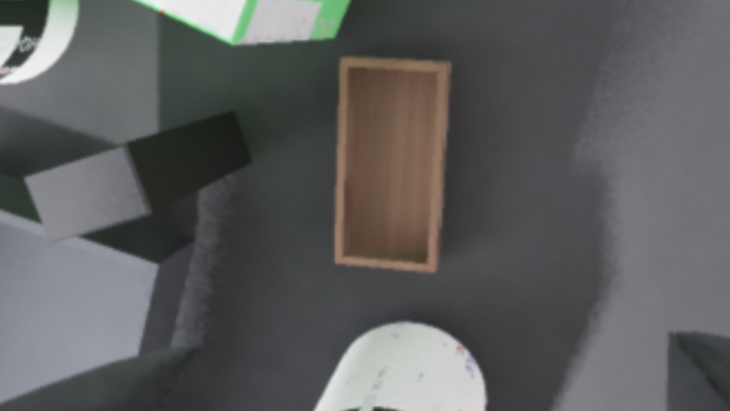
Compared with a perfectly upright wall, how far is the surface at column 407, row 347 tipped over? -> 0 degrees
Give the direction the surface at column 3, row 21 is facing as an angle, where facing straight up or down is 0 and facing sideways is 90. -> 90 degrees
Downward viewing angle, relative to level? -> 71 degrees
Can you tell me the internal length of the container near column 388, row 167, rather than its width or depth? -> 6.2cm
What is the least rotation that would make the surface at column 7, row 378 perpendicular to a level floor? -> 90 degrees
